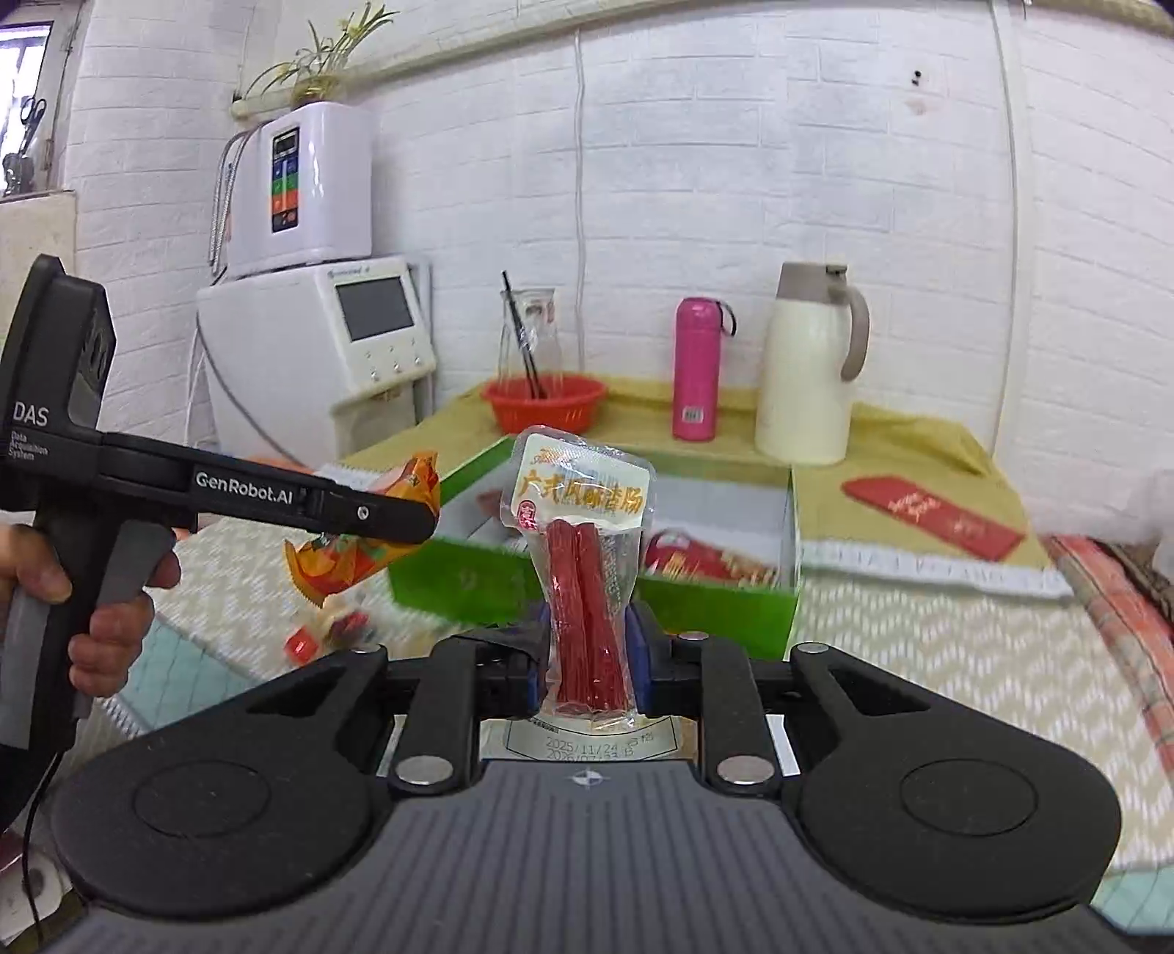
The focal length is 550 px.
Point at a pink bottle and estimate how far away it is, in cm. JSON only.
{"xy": [698, 316], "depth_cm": 70.6}
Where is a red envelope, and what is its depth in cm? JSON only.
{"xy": [907, 501], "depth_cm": 54.0}
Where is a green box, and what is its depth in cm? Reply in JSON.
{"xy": [462, 574], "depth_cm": 34.8}
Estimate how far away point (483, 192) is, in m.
0.825
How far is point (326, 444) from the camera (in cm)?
82.2
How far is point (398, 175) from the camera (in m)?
0.864
